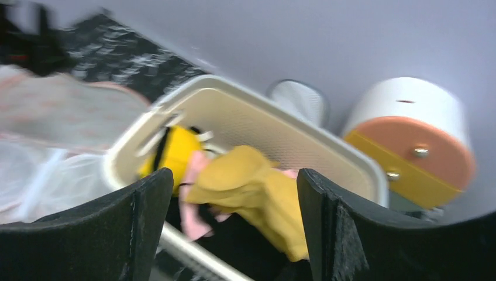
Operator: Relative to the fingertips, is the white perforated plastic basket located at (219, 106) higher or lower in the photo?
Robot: higher
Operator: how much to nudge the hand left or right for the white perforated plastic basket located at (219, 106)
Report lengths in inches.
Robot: 1.6in to the left
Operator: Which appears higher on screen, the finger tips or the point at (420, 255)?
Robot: the finger tips
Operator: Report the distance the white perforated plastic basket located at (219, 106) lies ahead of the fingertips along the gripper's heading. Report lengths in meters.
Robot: 0.284m
